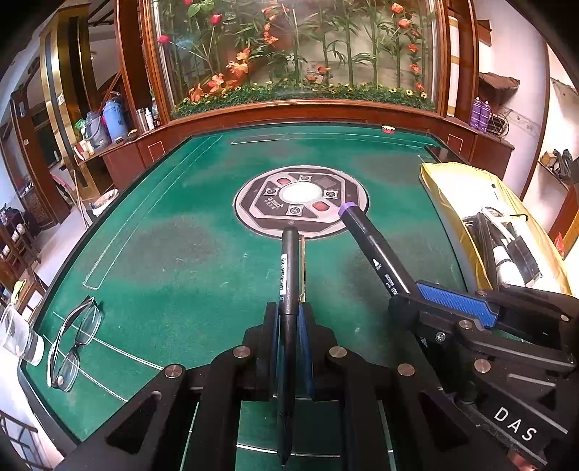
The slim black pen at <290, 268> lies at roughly 13 centimeters from the camera.
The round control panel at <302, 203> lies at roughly 30 centimeters from the camera.
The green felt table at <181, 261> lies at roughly 24 centimeters from the camera.
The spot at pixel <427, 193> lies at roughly 30 centimeters from the camera.
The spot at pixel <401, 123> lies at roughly 104 centimeters from the camera.
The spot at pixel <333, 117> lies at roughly 110 centimeters from the camera.
